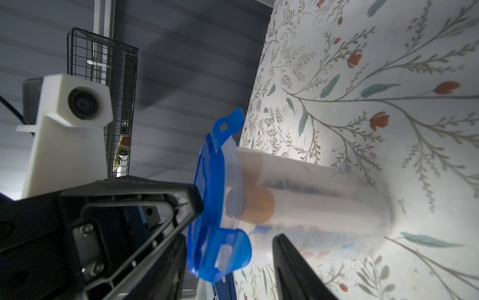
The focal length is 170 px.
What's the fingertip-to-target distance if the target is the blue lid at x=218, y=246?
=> 1.5 cm
